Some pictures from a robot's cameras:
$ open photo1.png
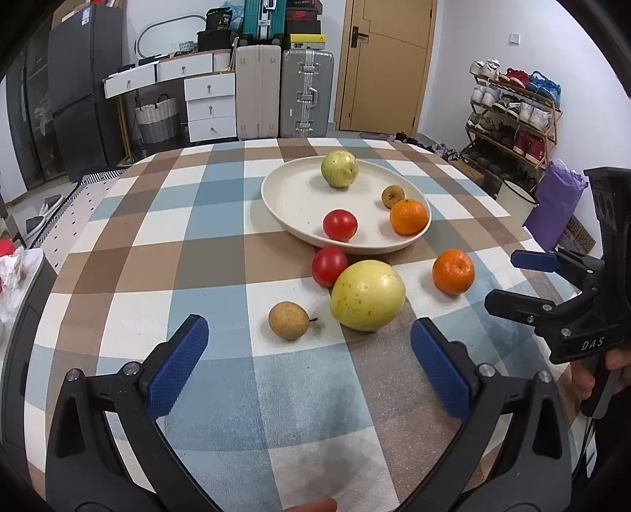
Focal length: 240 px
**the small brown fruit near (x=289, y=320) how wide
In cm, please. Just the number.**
3.2

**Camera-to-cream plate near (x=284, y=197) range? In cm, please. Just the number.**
33.5

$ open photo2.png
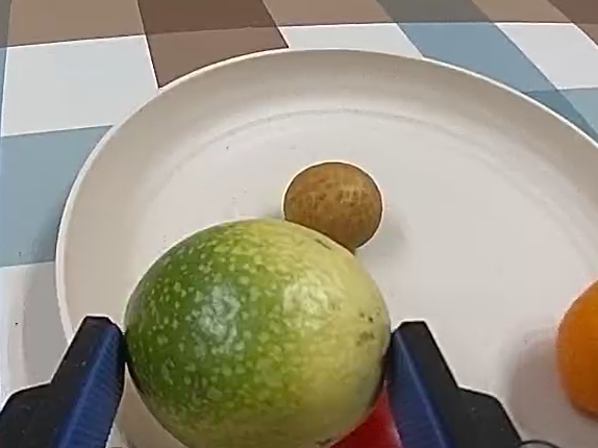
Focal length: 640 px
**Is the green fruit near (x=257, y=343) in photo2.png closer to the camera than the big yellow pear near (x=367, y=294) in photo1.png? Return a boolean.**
True

